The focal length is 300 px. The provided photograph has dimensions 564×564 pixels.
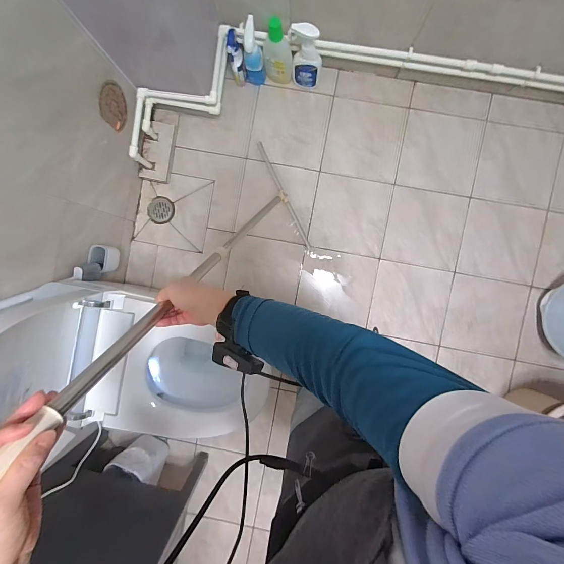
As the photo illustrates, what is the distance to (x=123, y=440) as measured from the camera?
1234 mm

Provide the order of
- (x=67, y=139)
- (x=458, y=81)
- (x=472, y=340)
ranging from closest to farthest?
(x=67, y=139), (x=458, y=81), (x=472, y=340)

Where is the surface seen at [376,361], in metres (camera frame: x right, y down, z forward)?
(0.076, 0.064, 0.239)

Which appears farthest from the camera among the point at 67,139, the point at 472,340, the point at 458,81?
the point at 472,340

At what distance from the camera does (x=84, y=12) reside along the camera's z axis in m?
0.768

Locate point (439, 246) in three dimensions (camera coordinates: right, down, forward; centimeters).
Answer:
(59.8, -13.5, 112.6)

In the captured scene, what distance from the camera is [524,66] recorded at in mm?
925

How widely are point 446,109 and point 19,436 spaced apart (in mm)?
1377

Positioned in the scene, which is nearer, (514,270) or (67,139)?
(67,139)

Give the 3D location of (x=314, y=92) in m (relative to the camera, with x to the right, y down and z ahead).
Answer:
(0.126, -0.731, 1.142)

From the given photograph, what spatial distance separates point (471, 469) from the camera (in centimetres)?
15.2

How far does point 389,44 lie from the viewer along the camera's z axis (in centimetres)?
96.8

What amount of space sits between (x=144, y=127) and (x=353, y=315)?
1.057 m

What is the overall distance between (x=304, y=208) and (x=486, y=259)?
27.58 inches

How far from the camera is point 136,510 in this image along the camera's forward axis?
1.179 m

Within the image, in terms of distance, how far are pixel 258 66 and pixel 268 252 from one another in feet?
2.185

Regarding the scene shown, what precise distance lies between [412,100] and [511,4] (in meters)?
0.334

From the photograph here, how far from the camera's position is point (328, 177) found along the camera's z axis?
1142mm

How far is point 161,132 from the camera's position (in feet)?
3.827

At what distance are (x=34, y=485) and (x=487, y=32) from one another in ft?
4.540

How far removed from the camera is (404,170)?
1118 millimetres
